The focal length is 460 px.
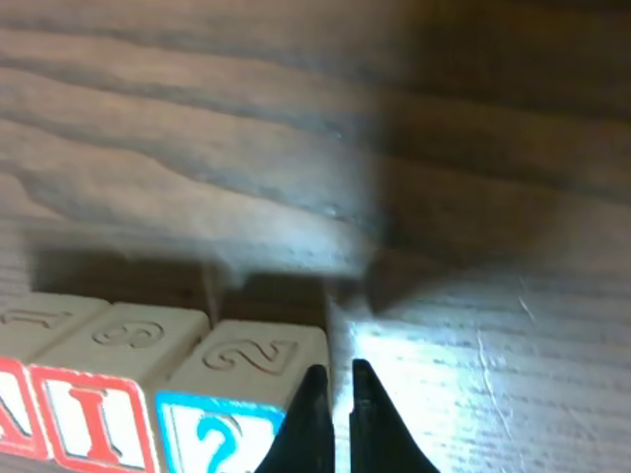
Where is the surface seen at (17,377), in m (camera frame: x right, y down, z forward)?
(-0.068, 0.032, 0.105)

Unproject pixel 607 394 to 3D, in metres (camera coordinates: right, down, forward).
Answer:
(0.066, 0.036, 0.100)

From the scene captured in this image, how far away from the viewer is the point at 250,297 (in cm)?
11.7

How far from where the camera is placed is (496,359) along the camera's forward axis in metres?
0.10

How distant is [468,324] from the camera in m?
0.10

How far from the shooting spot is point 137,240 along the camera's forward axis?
12.1cm

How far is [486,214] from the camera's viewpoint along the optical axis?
9.5 centimetres

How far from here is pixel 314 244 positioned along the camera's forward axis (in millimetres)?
107

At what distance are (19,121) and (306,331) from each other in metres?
0.09

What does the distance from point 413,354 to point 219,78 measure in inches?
3.08

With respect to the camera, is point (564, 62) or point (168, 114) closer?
point (564, 62)

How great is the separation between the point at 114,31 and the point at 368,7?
58 millimetres

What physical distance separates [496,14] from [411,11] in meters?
0.01

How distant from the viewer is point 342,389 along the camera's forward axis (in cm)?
11.9

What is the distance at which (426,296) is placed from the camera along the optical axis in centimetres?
10.4

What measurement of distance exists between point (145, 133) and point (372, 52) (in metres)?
0.06

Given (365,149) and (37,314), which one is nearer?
(365,149)

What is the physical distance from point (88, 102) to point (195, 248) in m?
0.04

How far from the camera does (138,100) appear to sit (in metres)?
0.11

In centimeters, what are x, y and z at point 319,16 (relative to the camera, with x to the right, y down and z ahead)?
(0.1, -4.4, 9.1)
